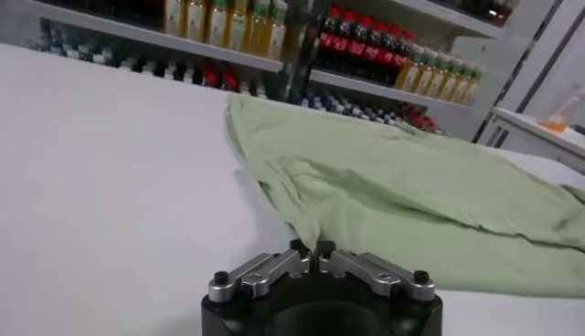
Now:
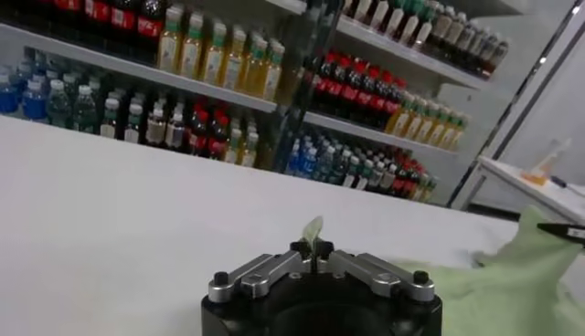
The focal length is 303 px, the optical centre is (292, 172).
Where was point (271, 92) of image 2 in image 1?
[276, 51]
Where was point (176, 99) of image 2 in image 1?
[186, 65]
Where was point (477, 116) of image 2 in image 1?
[492, 66]
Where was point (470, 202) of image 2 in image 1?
hidden
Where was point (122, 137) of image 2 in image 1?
hidden
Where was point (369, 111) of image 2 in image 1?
[377, 66]
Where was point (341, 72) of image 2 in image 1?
[346, 26]
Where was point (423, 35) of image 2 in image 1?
out of view
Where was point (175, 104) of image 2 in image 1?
[184, 70]
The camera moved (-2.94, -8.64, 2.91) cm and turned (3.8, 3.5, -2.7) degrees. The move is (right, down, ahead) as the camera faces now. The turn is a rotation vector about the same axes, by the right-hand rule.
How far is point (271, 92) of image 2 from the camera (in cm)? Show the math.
In image 1: (276, 51)
Lens distortion: small
With the camera's turn undone = (276, 51) rotated by (-3.8, -3.5, 2.7) degrees = (263, 72)
Parallax in y = 72 - 92 = -20 px
Pixels from centre = 72 - 172 = -100 px
Depth = (focal length · move down - pixels from centre · move ahead) / parallax = (303 · (-8.64) - (-100) · 2.91) / (-20) = (-2617.92 - (-291)) / (-20) = -2326.92 / (-20) = 116.3 cm
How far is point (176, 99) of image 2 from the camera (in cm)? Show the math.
In image 1: (186, 65)
Lens distortion: small
With the camera's turn undone = (186, 65) rotated by (-3.8, -3.5, 2.7) degrees = (172, 80)
Parallax in y = 80 - 99 = -19 px
Pixels from centre = 80 - 172 = -92 px
Depth = (focal length · move down - pixels from centre · move ahead) / parallax = (303 · (-8.64) - (-92) · 2.91) / (-19) = (-2617.92 - (-267.72)) / (-19) = -2350.2 / (-19) = 123.7 cm
